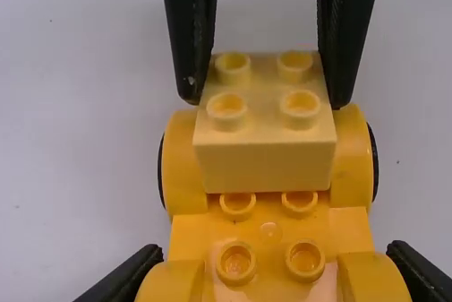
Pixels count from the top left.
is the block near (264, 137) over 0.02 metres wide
yes
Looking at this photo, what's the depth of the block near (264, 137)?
7.9 centimetres
